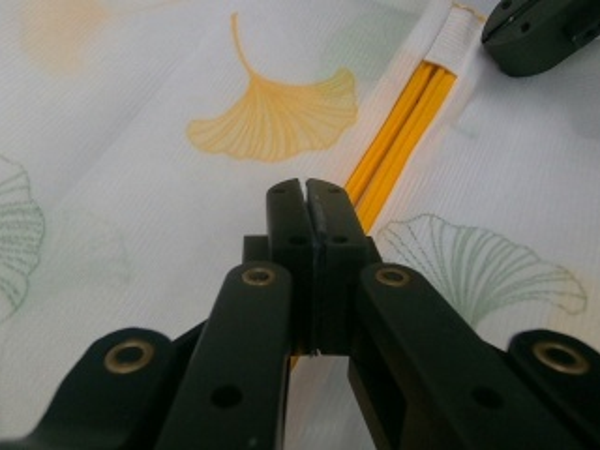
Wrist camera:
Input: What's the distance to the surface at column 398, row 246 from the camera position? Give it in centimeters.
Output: 11.7 cm
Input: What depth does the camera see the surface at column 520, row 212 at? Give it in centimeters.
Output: 12.7 cm
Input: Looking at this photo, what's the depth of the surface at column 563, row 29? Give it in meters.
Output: 0.125 m
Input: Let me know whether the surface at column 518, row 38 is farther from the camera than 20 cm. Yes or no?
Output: no
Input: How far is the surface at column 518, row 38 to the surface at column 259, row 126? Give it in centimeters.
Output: 8.3 cm
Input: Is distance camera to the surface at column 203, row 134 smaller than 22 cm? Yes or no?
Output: yes
